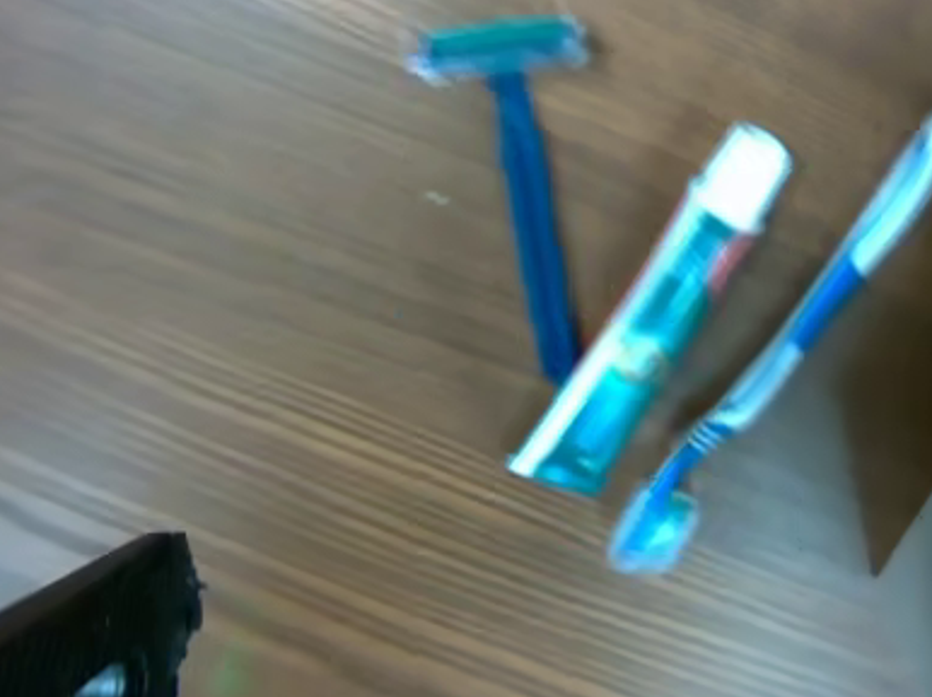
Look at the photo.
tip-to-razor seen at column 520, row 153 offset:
left: 1.5 cm, up: 0.9 cm, forward: 15.3 cm
